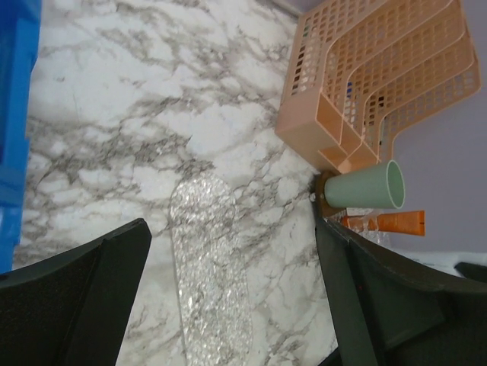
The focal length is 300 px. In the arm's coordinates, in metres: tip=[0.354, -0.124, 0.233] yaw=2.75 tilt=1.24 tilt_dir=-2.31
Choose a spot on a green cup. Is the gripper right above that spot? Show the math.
Green cup: pixel (376, 186)
Where the gripper would land: (87, 240)
Gap right in the picture ≈ 0.406 m
Gap up in the picture ≈ 0.096 m
Picture right, in the arm's axes = (cos(yaw), sin(yaw)) = (cos(2.75), sin(2.75)) = (-0.924, 0.382)
Picture up, in the arm's axes = (-sin(yaw), cos(yaw)) = (-0.382, -0.924)
Move = gap right × picture right + gap up × picture up = 0.406 × (-0.924, 0.382) + 0.096 × (-0.382, -0.924) = (-0.412, 0.066) m
Target = tip + move = (0.354, -0.124) + (-0.412, 0.066) = (-0.058, -0.058) m
Distance to move = √((-0.412)² + 0.066²) = 0.417 m
Lined up (within 0.02 m)? 0.417 ≥ 0.02, so no
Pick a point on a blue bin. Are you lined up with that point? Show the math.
Blue bin: pixel (19, 14)
Where the gripper would land: (87, 240)
Gap right in the picture ≈ -0.088 m
Gap up in the picture ≈ 0.173 m
Picture right, in the arm's axes = (cos(yaw), sin(yaw)) = (cos(2.75), sin(2.75)) = (-0.924, 0.382)
Picture up, in the arm's axes = (-sin(yaw), cos(yaw)) = (-0.382, -0.924)
Move = gap right × picture right + gap up × picture up = -0.088 × (-0.924, 0.382) + 0.173 × (-0.382, -0.924) = (0.015, -0.193) m
Target = tip + move = (0.354, -0.124) + (0.015, -0.193) = (0.369, -0.317) m
Distance to move = √(0.015² + (-0.193)²) = 0.194 m
Lined up (within 0.02 m)? 0.194 ≥ 0.02, so no
